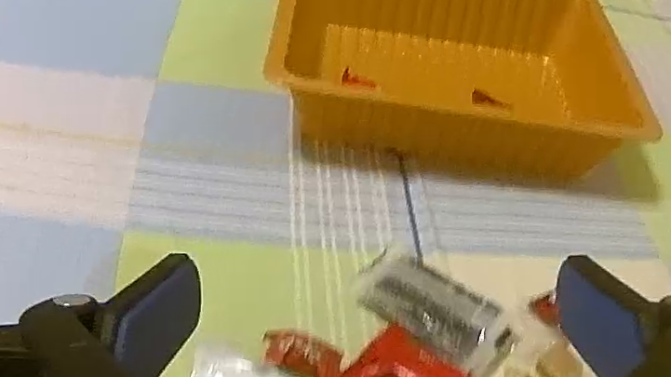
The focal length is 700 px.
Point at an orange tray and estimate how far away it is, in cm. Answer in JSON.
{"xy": [426, 60], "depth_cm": 59.4}
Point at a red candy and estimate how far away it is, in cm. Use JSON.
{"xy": [302, 354], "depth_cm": 32.2}
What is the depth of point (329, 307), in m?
0.372
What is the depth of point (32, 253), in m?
0.347
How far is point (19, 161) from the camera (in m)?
0.398
